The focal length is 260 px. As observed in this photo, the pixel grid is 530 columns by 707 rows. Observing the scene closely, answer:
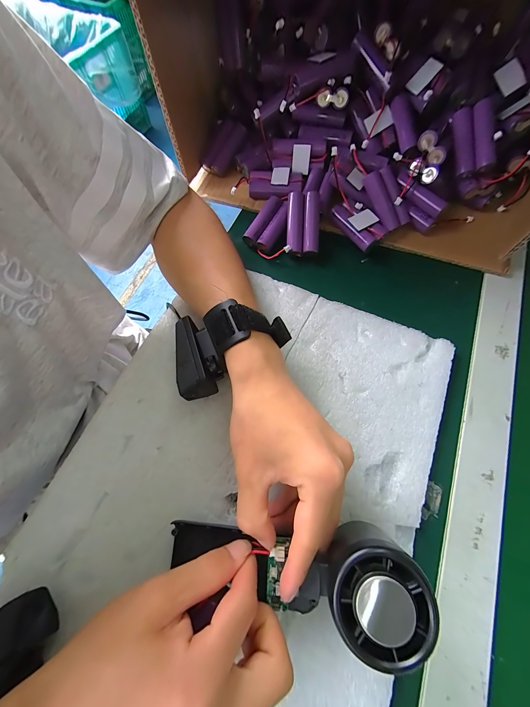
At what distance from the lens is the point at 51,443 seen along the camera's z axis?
0.798ft

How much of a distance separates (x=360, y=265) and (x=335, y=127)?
17.6 centimetres

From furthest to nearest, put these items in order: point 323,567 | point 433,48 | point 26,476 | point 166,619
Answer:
point 433,48 → point 26,476 → point 323,567 → point 166,619

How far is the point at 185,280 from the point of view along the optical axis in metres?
0.24

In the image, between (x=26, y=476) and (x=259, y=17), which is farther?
(x=259, y=17)

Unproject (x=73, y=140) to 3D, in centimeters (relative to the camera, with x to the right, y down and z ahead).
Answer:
(-12.5, -13.9, 17.2)

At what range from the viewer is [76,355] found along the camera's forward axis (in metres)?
0.26

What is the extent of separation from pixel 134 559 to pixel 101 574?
0.02 metres

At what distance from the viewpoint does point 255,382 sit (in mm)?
176

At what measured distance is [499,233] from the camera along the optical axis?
0.31 metres

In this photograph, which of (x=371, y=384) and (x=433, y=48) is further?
(x=433, y=48)

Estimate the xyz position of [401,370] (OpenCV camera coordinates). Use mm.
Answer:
(128, 16, 248)

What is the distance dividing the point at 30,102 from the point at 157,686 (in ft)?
1.00

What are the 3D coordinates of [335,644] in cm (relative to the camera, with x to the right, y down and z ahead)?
(4.8, 19.6, 17.8)

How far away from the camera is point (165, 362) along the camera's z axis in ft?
0.83

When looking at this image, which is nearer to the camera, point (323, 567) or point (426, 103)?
point (323, 567)

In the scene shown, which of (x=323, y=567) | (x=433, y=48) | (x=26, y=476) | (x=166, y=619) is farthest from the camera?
(x=433, y=48)

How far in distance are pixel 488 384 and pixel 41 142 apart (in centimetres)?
40.0

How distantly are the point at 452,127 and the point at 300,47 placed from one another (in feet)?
0.65

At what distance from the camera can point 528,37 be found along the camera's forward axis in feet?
0.98

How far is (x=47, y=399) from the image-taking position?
0.24 meters

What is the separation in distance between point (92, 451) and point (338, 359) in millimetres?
232

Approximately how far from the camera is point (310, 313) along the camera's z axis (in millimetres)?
271
